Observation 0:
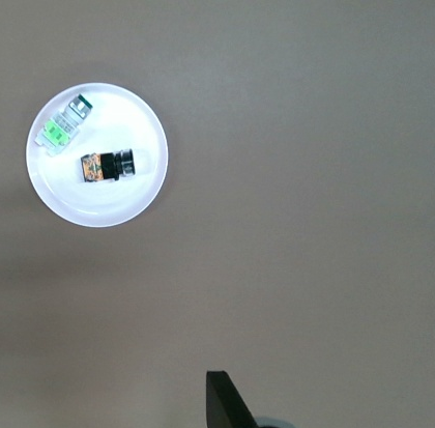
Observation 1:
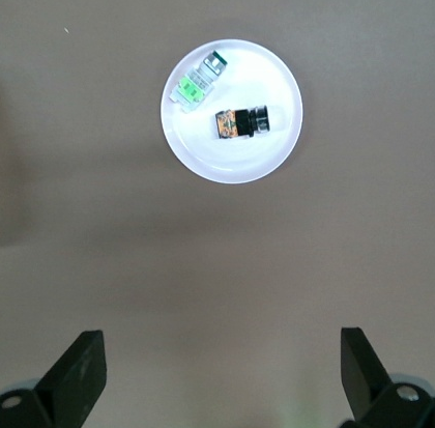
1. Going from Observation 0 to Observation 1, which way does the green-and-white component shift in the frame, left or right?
right
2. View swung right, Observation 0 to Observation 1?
no
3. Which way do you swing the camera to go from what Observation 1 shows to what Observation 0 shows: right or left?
right
